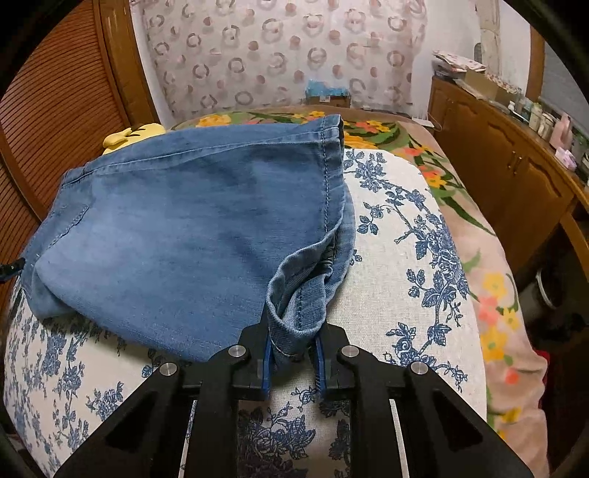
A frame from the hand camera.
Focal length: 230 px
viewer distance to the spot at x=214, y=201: 6 in
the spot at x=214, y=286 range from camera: 5 in
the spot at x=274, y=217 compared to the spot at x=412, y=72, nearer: The spot at x=274, y=217
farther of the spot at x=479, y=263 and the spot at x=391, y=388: The spot at x=479, y=263
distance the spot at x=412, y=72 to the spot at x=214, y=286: 78 in
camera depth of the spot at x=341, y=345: 3 in
